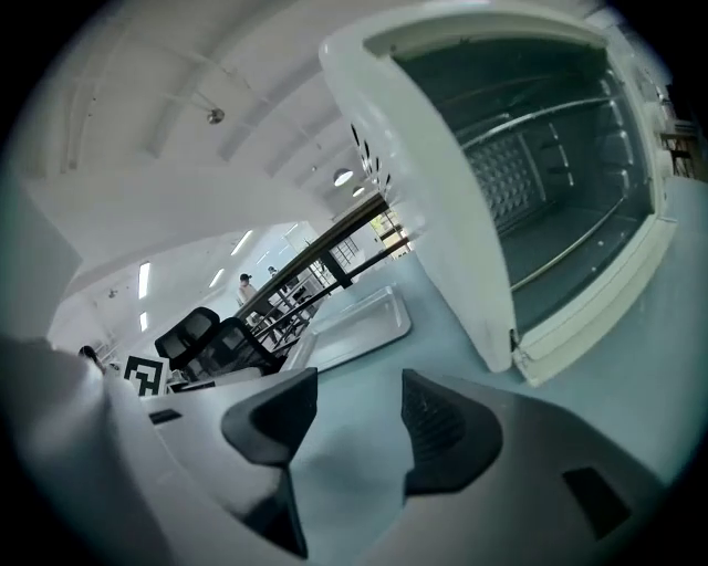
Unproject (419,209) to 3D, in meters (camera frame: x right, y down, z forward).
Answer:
(0.043, -0.054, 0.104)

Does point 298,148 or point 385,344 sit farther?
point 298,148

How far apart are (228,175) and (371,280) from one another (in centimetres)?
379.0

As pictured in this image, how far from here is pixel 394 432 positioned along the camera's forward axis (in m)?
0.144

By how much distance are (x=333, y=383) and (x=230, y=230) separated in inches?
125.74

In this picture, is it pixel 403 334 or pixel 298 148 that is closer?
pixel 403 334

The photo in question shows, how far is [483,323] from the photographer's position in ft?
0.322

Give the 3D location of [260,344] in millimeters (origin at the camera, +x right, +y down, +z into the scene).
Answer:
(-526, 305, 812)

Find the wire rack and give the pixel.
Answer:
(533, 117)

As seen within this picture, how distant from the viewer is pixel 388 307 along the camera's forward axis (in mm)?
369

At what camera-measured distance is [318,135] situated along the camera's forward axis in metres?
3.001

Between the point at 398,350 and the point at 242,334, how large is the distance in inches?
34.72

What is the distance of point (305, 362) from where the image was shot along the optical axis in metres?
0.386

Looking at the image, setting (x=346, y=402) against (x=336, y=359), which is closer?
(x=346, y=402)

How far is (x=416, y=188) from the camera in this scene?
82 mm

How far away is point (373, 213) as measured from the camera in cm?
68.5

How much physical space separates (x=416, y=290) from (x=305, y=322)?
272.9 cm

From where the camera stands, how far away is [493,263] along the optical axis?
0.078 m
